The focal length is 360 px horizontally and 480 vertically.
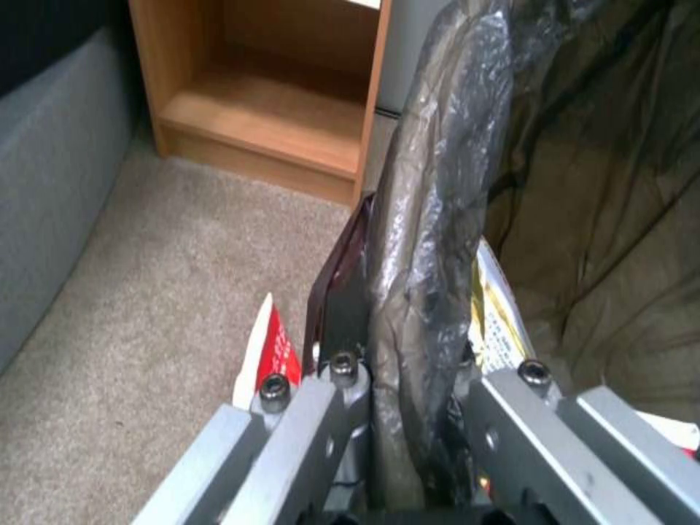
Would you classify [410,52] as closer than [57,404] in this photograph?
No

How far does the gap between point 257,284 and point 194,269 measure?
100 mm

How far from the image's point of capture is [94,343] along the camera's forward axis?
0.48m

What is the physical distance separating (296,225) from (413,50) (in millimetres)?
427

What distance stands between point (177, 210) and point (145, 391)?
0.843 ft

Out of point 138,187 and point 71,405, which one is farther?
point 138,187

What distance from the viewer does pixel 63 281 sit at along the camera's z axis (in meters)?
0.49

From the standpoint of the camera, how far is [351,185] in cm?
66.6

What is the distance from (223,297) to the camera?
1.798 ft

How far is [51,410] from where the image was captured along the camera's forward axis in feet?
1.40

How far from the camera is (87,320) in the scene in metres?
0.49

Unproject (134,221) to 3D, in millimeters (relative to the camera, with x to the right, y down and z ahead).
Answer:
(-358, -56, 593)

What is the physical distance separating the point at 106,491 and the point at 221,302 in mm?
221

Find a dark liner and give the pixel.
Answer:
(429, 219)

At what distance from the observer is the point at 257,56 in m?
0.82

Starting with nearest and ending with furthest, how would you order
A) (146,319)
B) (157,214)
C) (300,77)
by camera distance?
(146,319)
(157,214)
(300,77)

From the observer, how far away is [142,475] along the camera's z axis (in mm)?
408

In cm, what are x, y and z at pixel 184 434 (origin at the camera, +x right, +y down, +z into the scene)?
(-20.2, 15.5, 43.7)
